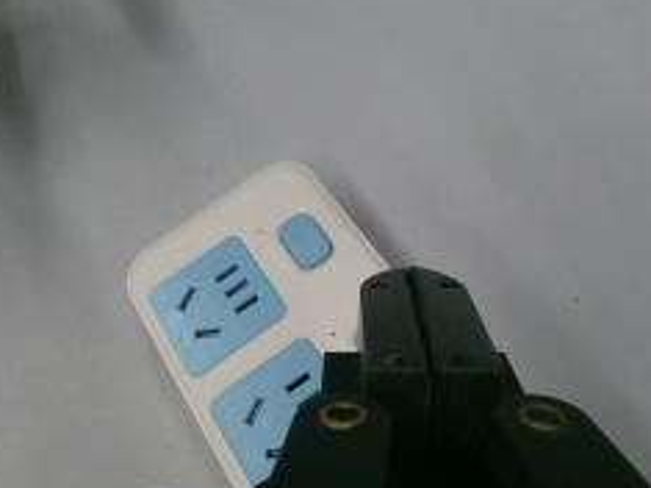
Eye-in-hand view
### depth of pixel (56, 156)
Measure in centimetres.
Around 26.4 cm.

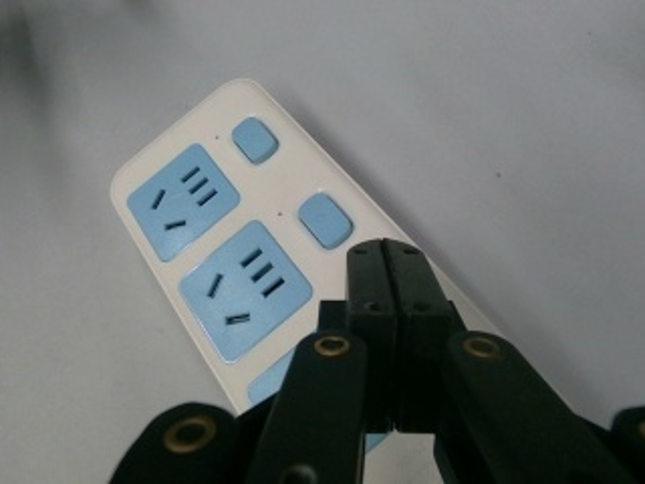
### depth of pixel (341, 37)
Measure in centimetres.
Around 20.0 cm.

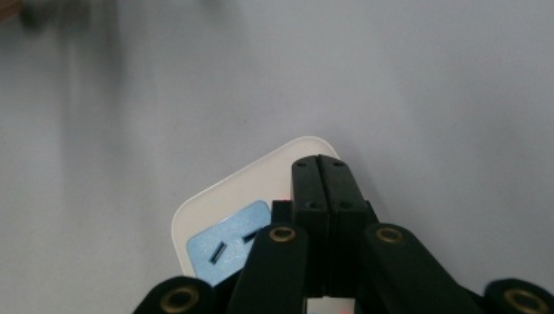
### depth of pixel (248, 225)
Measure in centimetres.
Around 11.8 cm.

